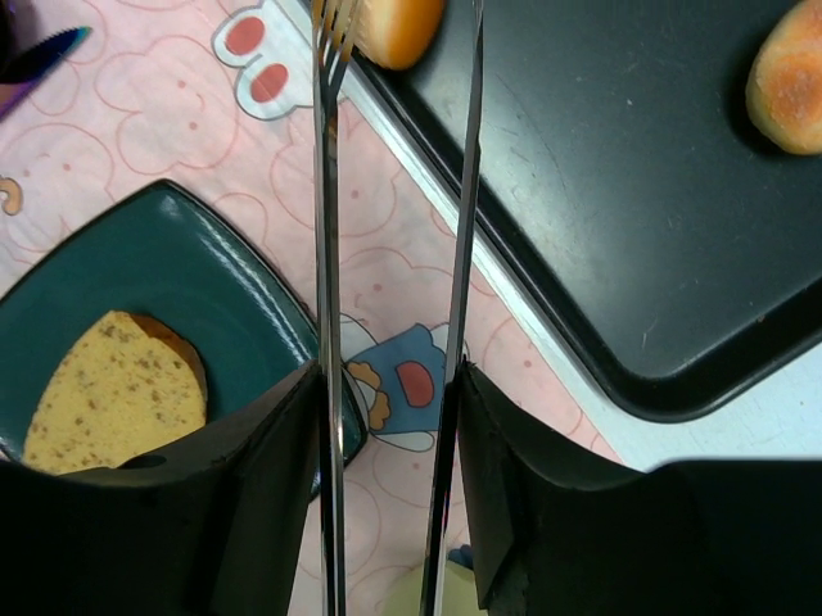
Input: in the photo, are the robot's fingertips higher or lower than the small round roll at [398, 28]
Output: The robot's fingertips are lower in the photo.
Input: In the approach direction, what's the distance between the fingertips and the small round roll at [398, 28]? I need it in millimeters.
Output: It's 137 mm.
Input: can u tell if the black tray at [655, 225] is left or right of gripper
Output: My answer: right.
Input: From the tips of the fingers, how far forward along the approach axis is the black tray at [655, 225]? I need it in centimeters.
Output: Close to 11.3 cm.
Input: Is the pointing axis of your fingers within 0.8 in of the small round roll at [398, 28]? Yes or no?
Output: no
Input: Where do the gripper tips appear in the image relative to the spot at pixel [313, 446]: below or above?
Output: In the image, the gripper tips are above the spot at pixel [313, 446].
